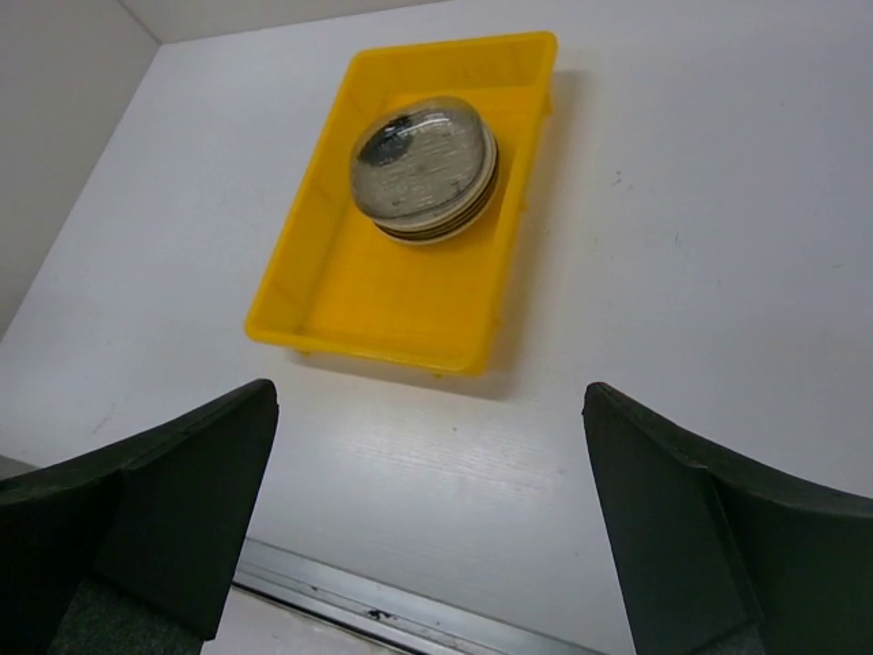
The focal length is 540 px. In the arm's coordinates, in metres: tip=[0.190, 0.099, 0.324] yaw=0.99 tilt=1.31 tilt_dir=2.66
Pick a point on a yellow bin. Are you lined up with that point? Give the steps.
Yellow bin: at (344, 289)
Spot straight below the gripper: (583, 504)
Error right in the picture ≈ -0.230 m
Error up in the picture ≈ 0.227 m
Picture right, in the arm's axes = (cos(yaw), sin(yaw)) = (cos(0.99), sin(0.99)) = (0.549, 0.836)
Picture up, in the arm's axes = (-sin(yaw), cos(yaw)) = (-0.836, 0.549)
Move = error right × picture right + error up × picture up = -0.230 × (0.549, 0.836) + 0.227 × (-0.836, 0.549) = (-0.316, -0.068) m
Goal = tip + move = (0.190, 0.099) + (-0.316, -0.068) = (-0.126, 0.031) m
Distance to move = √((-0.316)² + (-0.068)²) = 0.323 m
Lined up (within 0.02 m)? 0.323 ≥ 0.02, so no
